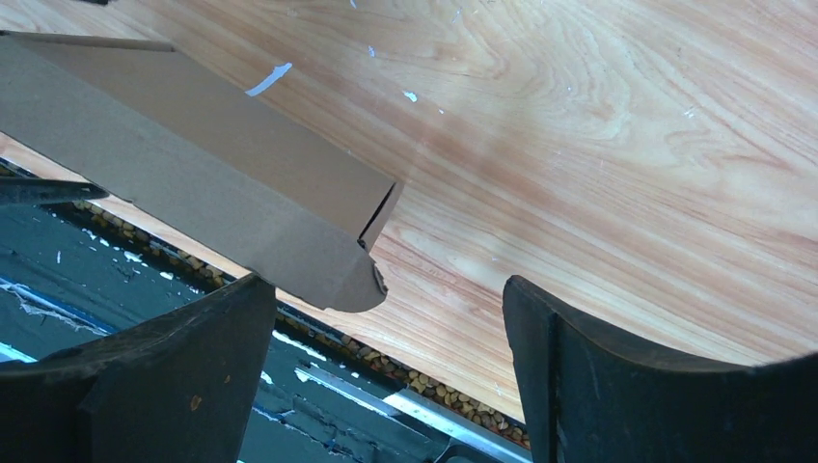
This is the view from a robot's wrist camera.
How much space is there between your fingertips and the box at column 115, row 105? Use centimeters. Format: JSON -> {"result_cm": 10}
